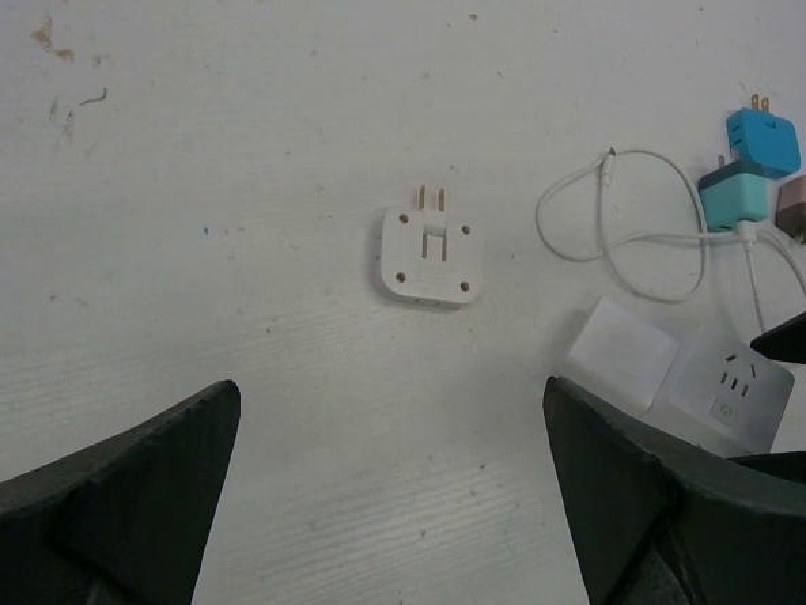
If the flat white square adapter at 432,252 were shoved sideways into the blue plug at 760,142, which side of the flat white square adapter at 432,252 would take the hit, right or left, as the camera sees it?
right
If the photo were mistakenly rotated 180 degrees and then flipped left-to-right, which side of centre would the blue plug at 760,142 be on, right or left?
right
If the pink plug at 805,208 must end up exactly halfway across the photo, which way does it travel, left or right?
left
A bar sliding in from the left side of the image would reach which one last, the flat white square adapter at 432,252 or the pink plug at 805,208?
the pink plug
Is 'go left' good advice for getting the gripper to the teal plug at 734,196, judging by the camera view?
no
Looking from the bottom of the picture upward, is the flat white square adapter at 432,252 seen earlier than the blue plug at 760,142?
yes
